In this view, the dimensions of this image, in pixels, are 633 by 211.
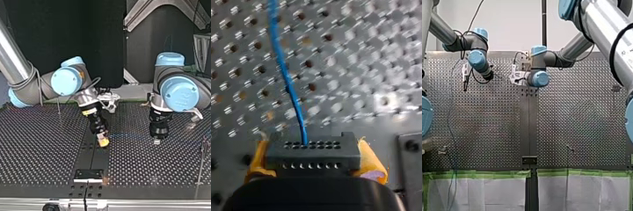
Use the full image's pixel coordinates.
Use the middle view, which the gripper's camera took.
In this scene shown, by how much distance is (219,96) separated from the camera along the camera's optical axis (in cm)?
21.8

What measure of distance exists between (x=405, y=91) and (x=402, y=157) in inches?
2.22

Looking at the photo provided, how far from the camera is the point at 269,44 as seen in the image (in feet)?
0.719

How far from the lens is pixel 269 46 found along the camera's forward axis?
0.719 feet

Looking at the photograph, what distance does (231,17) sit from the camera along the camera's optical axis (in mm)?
216

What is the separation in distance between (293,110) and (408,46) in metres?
0.111

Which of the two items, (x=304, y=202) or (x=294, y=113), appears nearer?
(x=304, y=202)

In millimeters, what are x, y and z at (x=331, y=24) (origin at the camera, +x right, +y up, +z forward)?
(12, 67, 222)

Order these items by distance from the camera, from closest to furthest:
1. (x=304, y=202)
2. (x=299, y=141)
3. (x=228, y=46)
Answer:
(x=304, y=202), (x=299, y=141), (x=228, y=46)

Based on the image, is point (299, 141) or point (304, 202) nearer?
point (304, 202)

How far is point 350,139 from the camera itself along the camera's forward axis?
0.422 ft

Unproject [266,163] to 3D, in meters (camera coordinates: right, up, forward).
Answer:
(-0.022, -0.026, 0.117)

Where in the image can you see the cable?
[285,75]

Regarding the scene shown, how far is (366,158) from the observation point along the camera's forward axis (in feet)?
0.404

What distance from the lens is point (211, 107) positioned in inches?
8.57

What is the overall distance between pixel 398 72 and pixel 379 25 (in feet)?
0.141

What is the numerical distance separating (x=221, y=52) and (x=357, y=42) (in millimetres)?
112

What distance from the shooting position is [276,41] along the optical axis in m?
0.219

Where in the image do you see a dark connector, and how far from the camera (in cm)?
(314, 147), 12.2 cm
